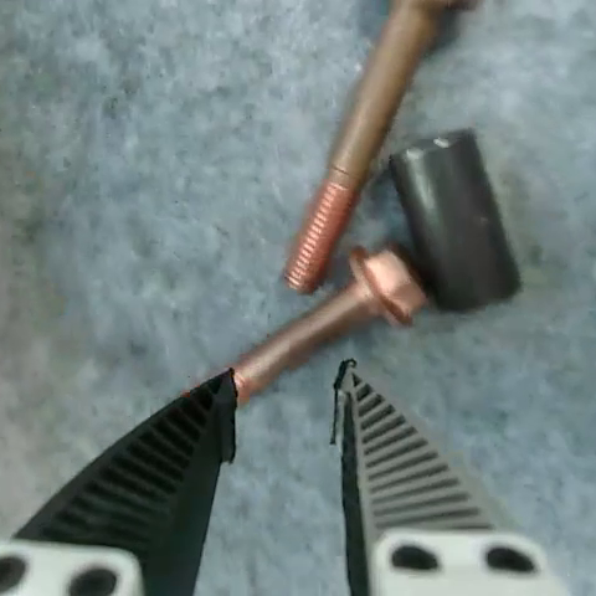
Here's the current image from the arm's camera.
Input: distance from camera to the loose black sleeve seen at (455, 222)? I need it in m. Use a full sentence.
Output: From the viewpoint of this photo, the loose black sleeve seen at (455, 222) is 0.111 m away.
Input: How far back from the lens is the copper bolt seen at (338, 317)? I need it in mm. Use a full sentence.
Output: Seen from the camera, the copper bolt seen at (338, 317) lies at a depth of 127 mm.
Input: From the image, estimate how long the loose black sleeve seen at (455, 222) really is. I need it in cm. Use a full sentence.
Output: A ruler laid along the loose black sleeve seen at (455, 222) would read about 3.5 cm.
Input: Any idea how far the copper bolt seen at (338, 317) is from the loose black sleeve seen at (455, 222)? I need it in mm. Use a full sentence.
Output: The 3D distance between the copper bolt seen at (338, 317) and the loose black sleeve seen at (455, 222) comes to 33 mm.
